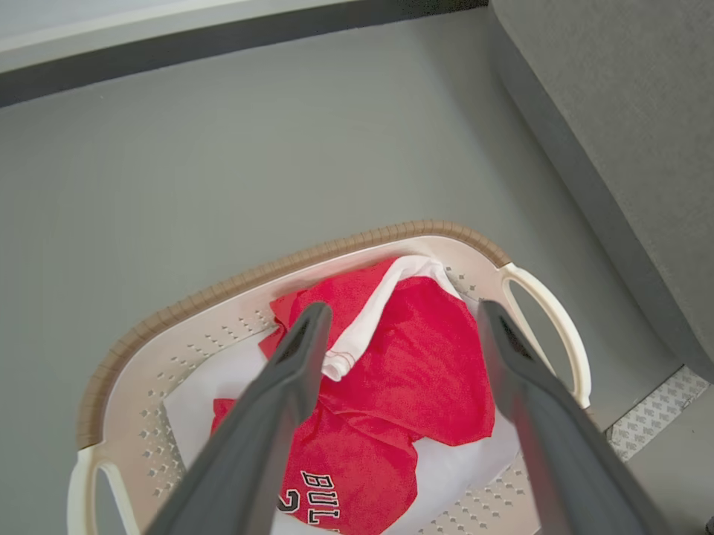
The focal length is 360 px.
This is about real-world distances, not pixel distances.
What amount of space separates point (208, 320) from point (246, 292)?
31 mm

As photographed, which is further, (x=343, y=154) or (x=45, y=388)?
(x=343, y=154)

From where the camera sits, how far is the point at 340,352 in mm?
230

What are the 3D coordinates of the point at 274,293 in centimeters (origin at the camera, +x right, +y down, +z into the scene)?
(-5.7, 1.8, 25.9)

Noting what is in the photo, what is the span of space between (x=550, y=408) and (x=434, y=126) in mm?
478

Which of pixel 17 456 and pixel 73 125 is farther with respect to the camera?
pixel 73 125

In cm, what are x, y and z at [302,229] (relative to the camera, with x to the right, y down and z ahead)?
(-6.1, -4.2, 41.8)

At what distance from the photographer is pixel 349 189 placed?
44.1 cm

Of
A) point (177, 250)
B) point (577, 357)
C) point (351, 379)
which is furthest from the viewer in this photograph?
point (177, 250)

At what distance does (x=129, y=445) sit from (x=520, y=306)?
389 mm

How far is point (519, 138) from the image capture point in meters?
0.493

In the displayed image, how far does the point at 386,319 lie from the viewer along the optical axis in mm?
296

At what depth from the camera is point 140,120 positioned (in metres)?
0.443

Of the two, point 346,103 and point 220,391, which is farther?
point 346,103

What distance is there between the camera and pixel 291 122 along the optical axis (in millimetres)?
463

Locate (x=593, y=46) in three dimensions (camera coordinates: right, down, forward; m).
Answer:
(0.217, -0.204, 0.313)

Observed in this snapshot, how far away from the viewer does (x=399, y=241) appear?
10.53 inches

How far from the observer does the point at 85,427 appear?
20.0 centimetres

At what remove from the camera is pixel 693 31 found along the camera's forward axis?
0.239 metres

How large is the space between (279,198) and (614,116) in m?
0.352

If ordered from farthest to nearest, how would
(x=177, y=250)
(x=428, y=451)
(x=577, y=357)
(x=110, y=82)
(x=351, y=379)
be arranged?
(x=110, y=82) > (x=177, y=250) > (x=428, y=451) > (x=351, y=379) > (x=577, y=357)

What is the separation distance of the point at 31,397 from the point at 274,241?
25.9 cm

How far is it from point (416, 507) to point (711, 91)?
40.3 cm
